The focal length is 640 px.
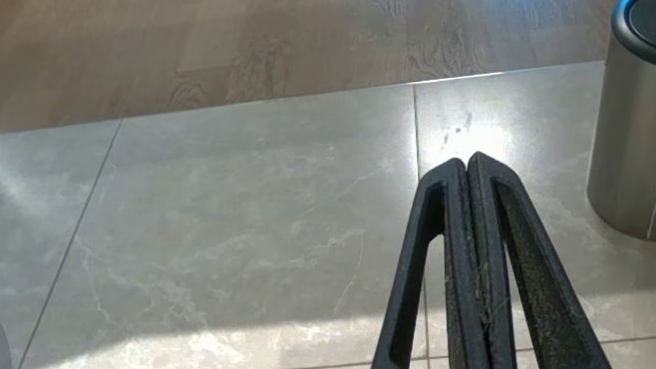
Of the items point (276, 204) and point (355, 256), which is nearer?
point (355, 256)

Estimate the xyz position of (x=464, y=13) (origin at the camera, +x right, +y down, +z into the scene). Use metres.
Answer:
(0.299, -0.372, 1.373)

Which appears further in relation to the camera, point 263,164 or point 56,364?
point 263,164

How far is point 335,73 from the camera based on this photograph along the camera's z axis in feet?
4.298

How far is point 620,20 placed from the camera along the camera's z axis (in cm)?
77.7

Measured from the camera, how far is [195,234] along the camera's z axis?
1.083m

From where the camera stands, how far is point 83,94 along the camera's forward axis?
1435mm

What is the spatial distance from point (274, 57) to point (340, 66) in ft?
0.511

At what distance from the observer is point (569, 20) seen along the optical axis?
4.212ft

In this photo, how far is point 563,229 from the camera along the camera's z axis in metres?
0.923

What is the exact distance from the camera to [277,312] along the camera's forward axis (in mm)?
941

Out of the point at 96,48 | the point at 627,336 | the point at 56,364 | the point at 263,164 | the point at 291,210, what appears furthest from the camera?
the point at 96,48

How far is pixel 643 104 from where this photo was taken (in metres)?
0.757

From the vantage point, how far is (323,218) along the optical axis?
104.5 cm

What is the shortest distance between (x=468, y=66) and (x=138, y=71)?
71.4cm

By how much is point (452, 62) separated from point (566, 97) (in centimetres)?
24.8

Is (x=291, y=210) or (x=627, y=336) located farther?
(x=291, y=210)

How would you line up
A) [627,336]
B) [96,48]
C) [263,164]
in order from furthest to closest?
[96,48] > [263,164] > [627,336]

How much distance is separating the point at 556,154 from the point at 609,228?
173 mm

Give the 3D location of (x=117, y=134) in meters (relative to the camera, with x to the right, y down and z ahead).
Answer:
(-0.402, -0.096, 1.310)

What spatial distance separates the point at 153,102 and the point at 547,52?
804 mm

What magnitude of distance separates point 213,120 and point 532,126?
607 millimetres

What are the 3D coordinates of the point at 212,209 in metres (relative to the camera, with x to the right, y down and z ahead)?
(-0.189, 0.044, 1.114)
